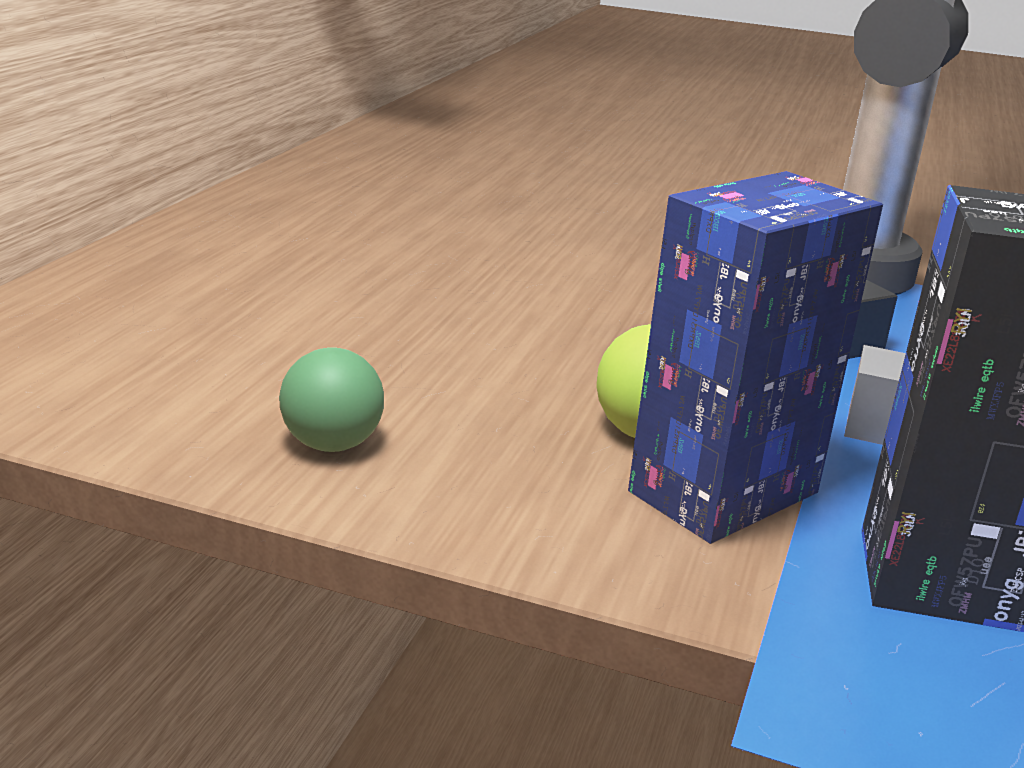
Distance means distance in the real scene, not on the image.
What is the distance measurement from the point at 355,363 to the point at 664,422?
0.554 ft

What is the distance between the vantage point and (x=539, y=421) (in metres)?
0.69

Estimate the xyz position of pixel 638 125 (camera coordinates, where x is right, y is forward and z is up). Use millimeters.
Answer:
(151, 1365, 309)

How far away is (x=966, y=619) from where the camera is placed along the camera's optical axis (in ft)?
1.77

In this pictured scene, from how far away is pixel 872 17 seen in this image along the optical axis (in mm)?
836

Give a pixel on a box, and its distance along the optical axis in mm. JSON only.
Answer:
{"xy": [748, 347], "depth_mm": 534}

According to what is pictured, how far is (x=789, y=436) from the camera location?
1.939ft

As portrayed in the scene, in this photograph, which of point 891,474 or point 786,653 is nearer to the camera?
point 786,653

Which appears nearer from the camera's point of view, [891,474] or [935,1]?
[891,474]

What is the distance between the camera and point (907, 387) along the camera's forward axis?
0.54 meters

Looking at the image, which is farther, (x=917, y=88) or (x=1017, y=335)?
(x=917, y=88)

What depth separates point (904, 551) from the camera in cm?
53.0

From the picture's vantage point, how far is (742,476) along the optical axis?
57.7 centimetres

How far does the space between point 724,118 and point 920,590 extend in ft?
3.25

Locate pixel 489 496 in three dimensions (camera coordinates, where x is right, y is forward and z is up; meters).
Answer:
(-0.012, 0.610, -0.060)

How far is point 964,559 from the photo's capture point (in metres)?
0.53

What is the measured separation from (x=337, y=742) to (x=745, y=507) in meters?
1.24

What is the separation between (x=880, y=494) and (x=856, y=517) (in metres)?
0.05
